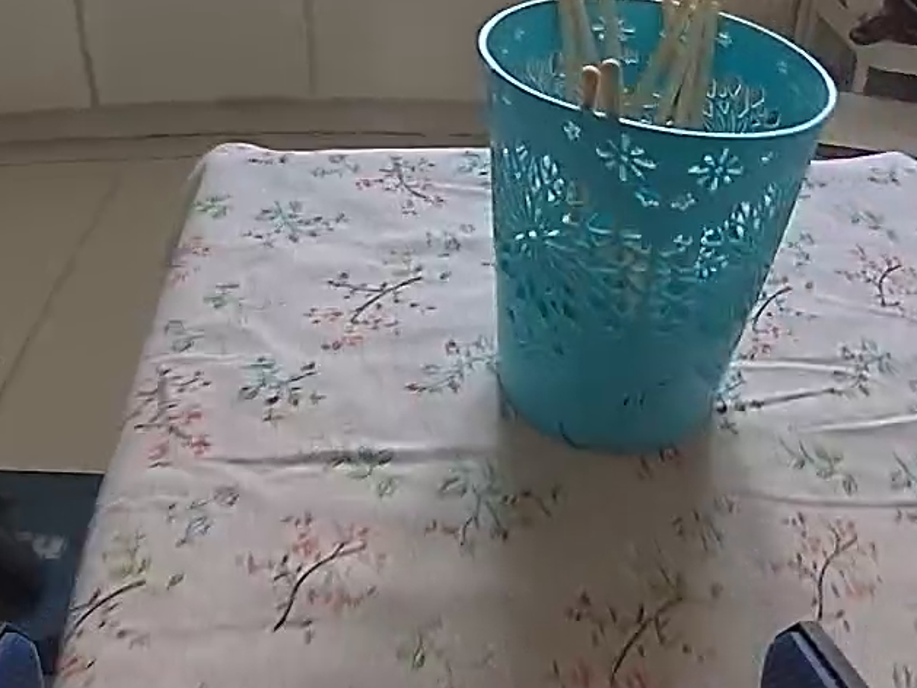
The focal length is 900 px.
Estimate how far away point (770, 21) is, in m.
1.203
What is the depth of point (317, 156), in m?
0.548
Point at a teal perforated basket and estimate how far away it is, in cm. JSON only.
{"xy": [633, 236], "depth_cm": 29.2}
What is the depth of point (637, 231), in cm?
28.9
